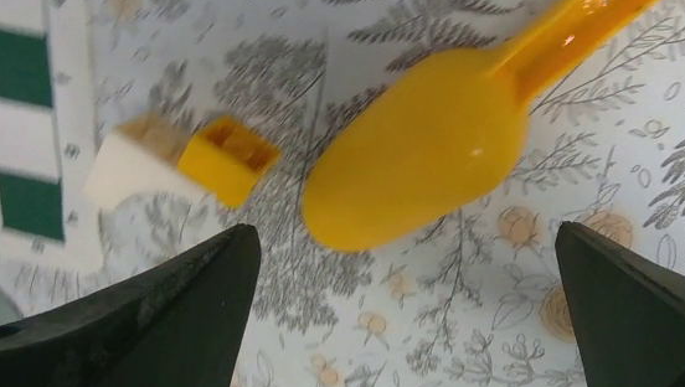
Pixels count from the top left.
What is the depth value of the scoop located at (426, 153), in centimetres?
Approximately 20.5 cm

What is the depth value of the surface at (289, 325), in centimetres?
Approximately 29.9 cm

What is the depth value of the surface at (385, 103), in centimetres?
Approximately 21.7 cm

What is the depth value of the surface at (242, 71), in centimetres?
Approximately 24.7 cm

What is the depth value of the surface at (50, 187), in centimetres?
Approximately 29.7 cm

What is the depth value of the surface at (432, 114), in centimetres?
Approximately 20.1 cm

